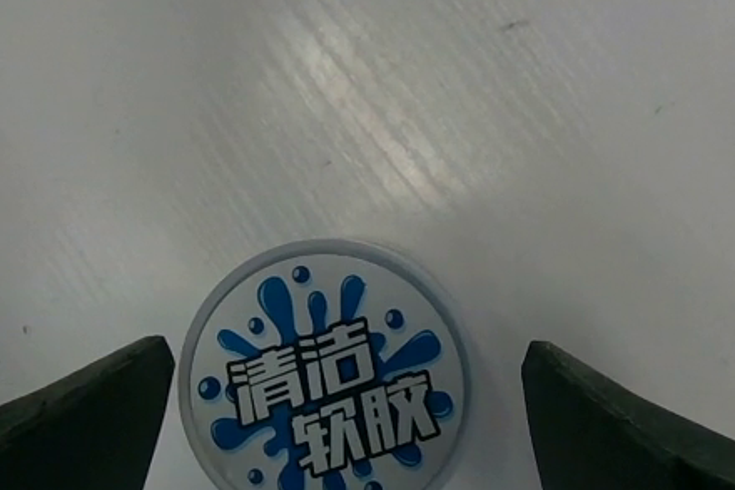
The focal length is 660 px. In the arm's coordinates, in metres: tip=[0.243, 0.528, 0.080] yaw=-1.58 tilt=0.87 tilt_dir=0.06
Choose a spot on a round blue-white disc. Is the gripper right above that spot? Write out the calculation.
Round blue-white disc: at (318, 385)
Where the gripper would land: (342, 355)
Gap right in the image ≈ -0.003 m
Gap up in the image ≈ -0.004 m
Image right, in the arm's axes = (cos(yaw), sin(yaw)) = (cos(-1.58), sin(-1.58)) = (-0.009, -1.000)
Image up, in the arm's axes = (-sin(yaw), cos(yaw)) = (1.000, -0.009)
Move = gap right · image right + gap up · image up = -0.003 · (-0.009, -1.000) + (-0.004) · (1.000, -0.009) = (-0.004, 0.003) m
New position = tip + move = (0.243, 0.528) + (-0.004, 0.003) = (0.239, 0.531) m
Distance to move = √((-0.004)² + 0.003²) = 0.005 m
Lined up (within 0.02 m)? 0.005 < 0.02, so yes
